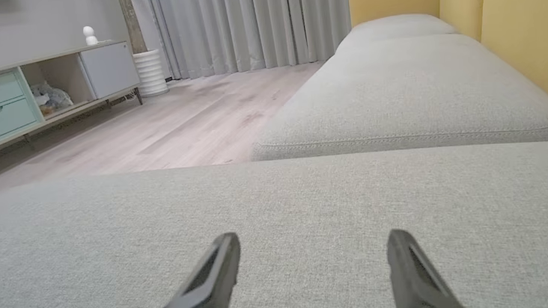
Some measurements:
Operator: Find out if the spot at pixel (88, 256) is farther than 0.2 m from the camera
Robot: yes
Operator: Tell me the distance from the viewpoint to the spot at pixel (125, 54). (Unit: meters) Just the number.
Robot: 3.022
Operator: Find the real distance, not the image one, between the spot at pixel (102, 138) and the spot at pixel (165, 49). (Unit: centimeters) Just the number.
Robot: 198.9
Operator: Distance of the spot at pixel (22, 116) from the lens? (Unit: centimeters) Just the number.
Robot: 219.2
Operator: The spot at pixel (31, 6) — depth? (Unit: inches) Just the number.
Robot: 108.3
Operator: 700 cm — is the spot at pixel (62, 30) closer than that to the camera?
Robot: yes
